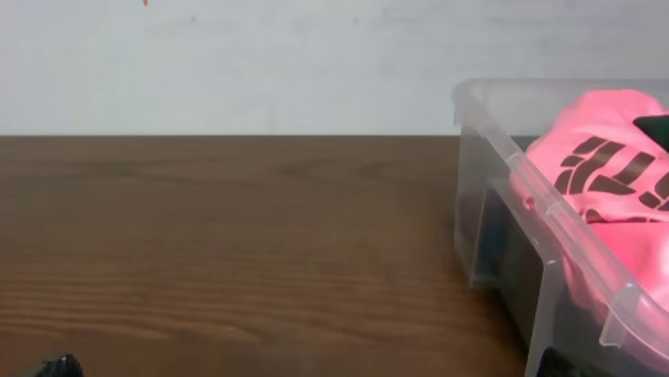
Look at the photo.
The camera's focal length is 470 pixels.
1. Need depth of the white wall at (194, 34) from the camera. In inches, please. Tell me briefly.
Somewhere near 21.6 inches.
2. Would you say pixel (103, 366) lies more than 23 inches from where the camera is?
no
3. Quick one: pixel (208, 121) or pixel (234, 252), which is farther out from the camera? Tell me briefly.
pixel (208, 121)
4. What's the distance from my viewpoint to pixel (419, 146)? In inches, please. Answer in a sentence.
That's 23.6 inches.
